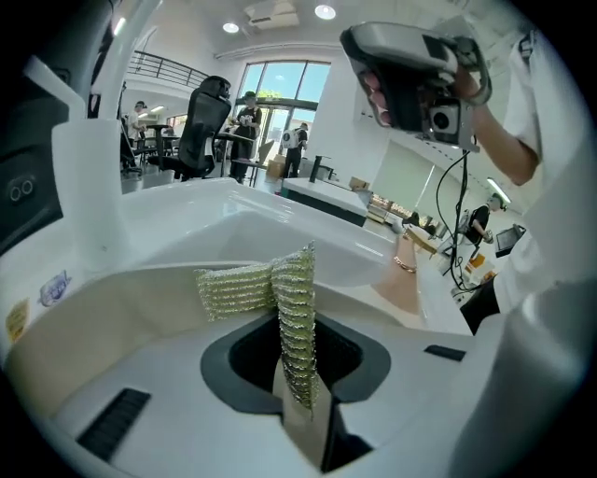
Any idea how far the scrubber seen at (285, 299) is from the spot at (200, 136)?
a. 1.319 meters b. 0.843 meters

a

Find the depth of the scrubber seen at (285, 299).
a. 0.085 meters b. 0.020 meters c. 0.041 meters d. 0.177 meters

a

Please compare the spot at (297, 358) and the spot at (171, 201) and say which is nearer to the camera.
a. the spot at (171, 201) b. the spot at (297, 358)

b

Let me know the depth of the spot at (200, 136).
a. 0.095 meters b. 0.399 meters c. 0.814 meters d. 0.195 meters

c

